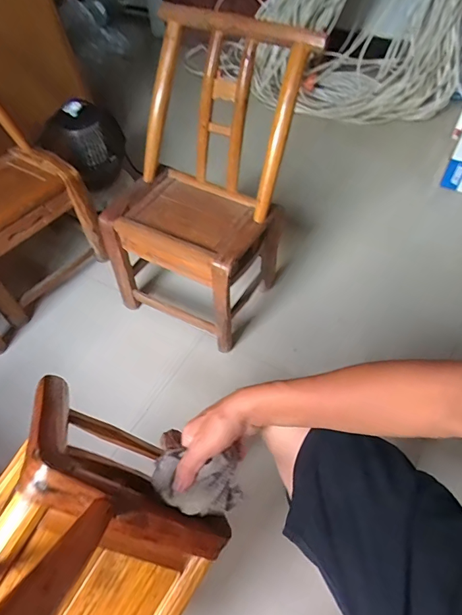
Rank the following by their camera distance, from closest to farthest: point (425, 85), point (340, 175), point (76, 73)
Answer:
1. point (76, 73)
2. point (425, 85)
3. point (340, 175)

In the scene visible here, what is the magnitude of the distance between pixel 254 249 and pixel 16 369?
2.318 ft

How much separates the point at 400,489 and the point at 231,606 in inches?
20.24

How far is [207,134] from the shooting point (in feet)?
3.27

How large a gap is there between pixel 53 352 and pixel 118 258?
0.33 metres

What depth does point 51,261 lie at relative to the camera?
134.4cm

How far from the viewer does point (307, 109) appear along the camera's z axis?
5.902 feet

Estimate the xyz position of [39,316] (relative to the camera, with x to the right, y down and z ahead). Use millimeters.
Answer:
(-548, 26, 1173)

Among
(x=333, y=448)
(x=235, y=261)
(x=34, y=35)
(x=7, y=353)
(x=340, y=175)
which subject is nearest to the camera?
(x=333, y=448)

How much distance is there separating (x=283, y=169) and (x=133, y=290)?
1182 mm

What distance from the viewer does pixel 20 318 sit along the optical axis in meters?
1.14

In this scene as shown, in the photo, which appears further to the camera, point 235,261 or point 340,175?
point 340,175

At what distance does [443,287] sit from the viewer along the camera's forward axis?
140.3cm

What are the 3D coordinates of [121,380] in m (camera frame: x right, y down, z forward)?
(-0.300, 0.200, 1.121)

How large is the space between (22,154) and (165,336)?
630mm

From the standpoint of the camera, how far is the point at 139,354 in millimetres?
1139

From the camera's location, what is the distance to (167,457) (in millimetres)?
491

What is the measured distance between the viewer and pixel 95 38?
2211mm

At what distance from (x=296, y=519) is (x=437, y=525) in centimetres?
15.9

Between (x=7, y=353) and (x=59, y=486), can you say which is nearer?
(x=59, y=486)

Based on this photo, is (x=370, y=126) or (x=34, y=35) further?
(x=370, y=126)

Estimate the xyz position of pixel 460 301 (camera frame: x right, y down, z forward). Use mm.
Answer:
(782, -18, 1420)

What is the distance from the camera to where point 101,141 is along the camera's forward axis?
4.325ft
